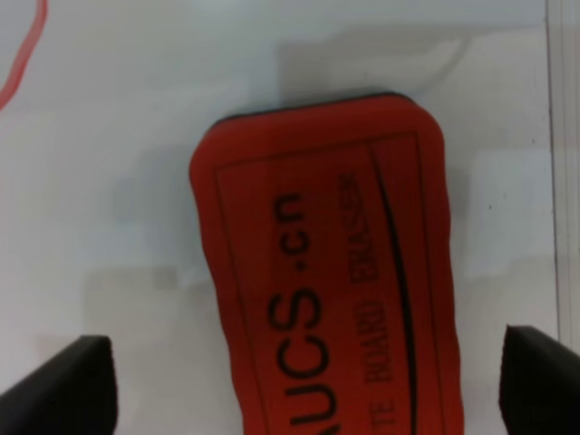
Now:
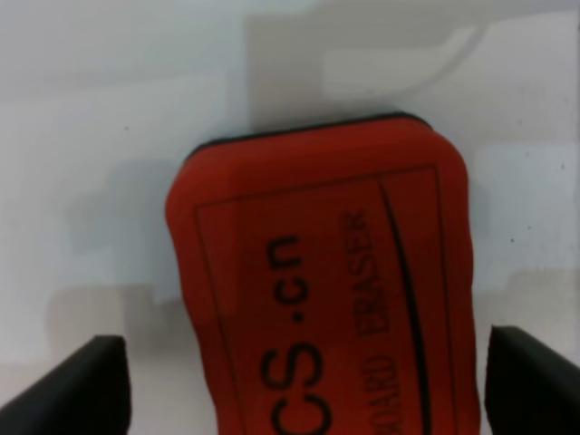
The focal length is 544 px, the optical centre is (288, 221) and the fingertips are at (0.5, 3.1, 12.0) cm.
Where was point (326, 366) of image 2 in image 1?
[324, 310]
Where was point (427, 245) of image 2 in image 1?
[409, 204]
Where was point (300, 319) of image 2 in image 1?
[302, 267]
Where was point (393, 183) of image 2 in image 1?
[381, 148]
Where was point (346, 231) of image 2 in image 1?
[341, 190]
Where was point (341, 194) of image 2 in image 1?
[337, 160]
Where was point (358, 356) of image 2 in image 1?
[351, 301]
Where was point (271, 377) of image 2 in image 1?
[277, 319]
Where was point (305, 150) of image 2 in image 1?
[309, 123]
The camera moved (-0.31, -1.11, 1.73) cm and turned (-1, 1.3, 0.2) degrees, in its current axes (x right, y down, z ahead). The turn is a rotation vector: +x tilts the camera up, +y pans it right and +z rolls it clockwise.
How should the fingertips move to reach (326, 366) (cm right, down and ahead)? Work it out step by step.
In image 1: (324, 310)
Lens distortion: small
Corrected for the turn = (324, 310) rotated by (1, -1.3, -0.2) degrees = (312, 300)
Disparity in y = 300 − 366 = -66 px
Pixels from centre = 300 − 221 = 79 px
Depth = (focal length × move down − pixels from centre × move ahead) ÷ disparity = (544 × (-1.11) − 79 × 1.73) ÷ (-66) = (-603.84 − 136.67) ÷ (-66) = -740.51 ÷ (-66) = 11.2 cm
Right of the camera = (x − centre x) × depth ÷ focal length = (326 − 288) × 11.2 ÷ 544 = 0.8 cm
Down from the camera = (y − centre y) × depth ÷ focal length = (366 − 221) × 11.2 ÷ 544 = 3.0 cm
From the fingertips = (right, down, depth) − fingertips = (0.8, 3.0, 11.2) − (0.5, 3.1, 12.0) = (0.3, -0.1, -0.8) cm
Between the fingers? yes
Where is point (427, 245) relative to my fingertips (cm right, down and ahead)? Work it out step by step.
In image 1: (409, 204)
Lens distortion: small
Corrected for the turn = (409, 204) rotated by (1, -1.3, -0.2) degrees = (396, 194)
Disparity in y = 194 − 245 = -51 px
Pixels from centre = 194 − 221 = -27 px
Depth = (focal length × move down − pixels from centre × move ahead) ÷ disparity = (544 × (-1.11) − (-27) × 1.73) ÷ (-51) = (-603.84 − (-46.71)) ÷ (-51) = -557.13 ÷ (-51) = 10.9 cm
Right of the camera = (x − centre x) × depth ÷ focal length = (427 − 288) × 10.9 ÷ 544 = 2.8 cm
Down from the camera = (y − centre y) × depth ÷ focal length = (245 − 221) × 10.9 ÷ 544 = 0.5 cm
From the fingertips = (right, down, depth) − fingertips = (2.8, 0.5, 10.9) − (0.5, 3.1, 12.0) = (2.3, -2.6, -1.1) cm
Between the fingers? no
